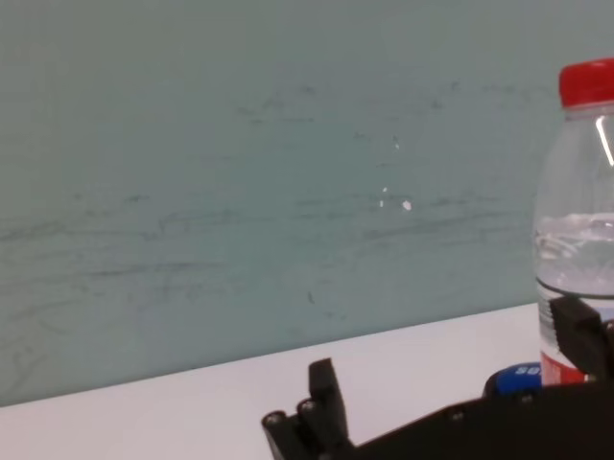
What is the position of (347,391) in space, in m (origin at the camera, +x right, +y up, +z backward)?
(0.027, -0.120, -0.460)

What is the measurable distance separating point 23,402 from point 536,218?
0.449 meters

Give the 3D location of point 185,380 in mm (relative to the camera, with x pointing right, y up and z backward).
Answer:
(-113, -124, -509)

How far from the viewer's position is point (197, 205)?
0.508 metres

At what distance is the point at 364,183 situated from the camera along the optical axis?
545 mm

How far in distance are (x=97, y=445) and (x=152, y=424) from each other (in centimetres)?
4.0

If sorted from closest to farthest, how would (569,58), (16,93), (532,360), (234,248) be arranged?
1. (16,93)
2. (532,360)
3. (234,248)
4. (569,58)

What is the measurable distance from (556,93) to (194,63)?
35.5 cm

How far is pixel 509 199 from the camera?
58.9 cm

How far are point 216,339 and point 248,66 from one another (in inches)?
9.74

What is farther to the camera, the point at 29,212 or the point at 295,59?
the point at 295,59

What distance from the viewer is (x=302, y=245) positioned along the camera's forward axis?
0.540 m

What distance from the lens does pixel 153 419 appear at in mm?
448

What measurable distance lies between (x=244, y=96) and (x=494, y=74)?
9.58 inches

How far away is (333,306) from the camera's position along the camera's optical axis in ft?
1.838

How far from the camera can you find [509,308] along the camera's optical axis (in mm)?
610

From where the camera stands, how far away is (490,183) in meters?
0.580

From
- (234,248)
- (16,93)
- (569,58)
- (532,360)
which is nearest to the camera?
(16,93)

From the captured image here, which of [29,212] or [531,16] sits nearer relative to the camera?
[29,212]

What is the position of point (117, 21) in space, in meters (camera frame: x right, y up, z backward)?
(-0.156, 0.174, -0.463)

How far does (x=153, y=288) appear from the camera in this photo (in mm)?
512

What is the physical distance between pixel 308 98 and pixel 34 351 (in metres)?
0.323
